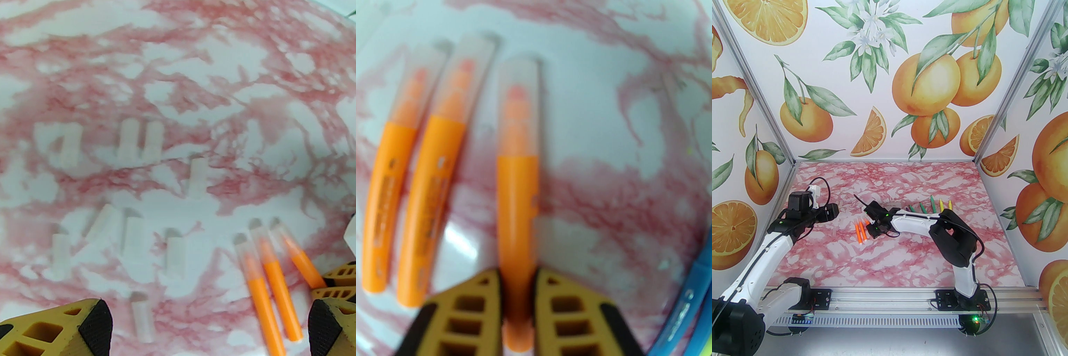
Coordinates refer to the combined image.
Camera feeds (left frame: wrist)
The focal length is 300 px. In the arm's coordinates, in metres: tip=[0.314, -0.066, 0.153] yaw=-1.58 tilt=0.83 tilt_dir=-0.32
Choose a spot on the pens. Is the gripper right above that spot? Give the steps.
Pens: at (279, 286)
Where the gripper would land: (136, 279)
Gap right in the image ≈ 0.131 m
Gap up in the image ≈ -0.012 m
Image right, in the arm's axes = (cos(yaw), sin(yaw)) = (cos(-1.58), sin(-1.58)) = (-0.009, -1.000)
Image up, in the arm's axes = (-sin(yaw), cos(yaw)) = (1.000, -0.009)
Move = gap right * image right + gap up * image up = 0.131 * (-0.009, -1.000) + (-0.012) * (1.000, -0.009) = (-0.013, -0.131) m
Target = tip + move = (0.314, -0.066) + (-0.013, -0.131) = (0.301, -0.197) m
Distance to move = sqrt((-0.013)^2 + (-0.131)^2) = 0.132 m
Lined up (within 0.02 m)? 0.132 >= 0.02, so no
